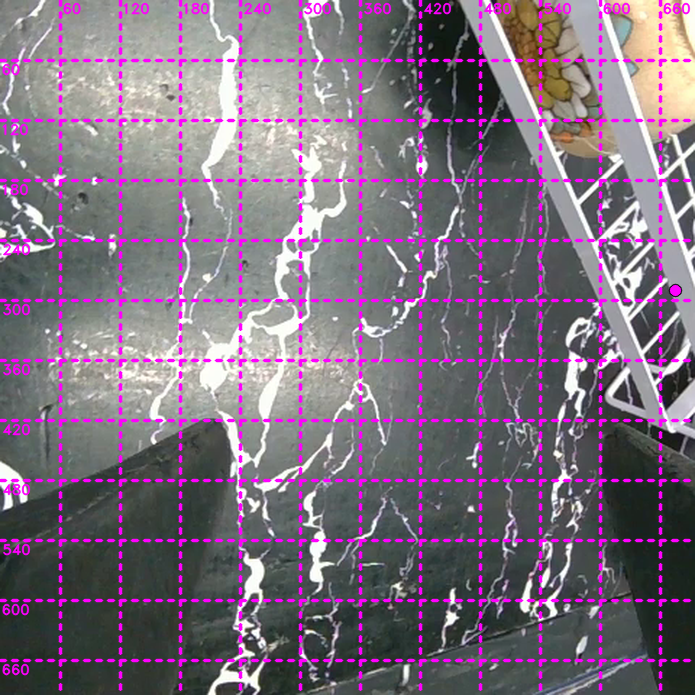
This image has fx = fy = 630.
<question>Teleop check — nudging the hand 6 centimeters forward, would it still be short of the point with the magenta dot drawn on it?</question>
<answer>Yes</answer>
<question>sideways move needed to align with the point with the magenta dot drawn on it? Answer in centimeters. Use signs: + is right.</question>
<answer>+10.9</answer>
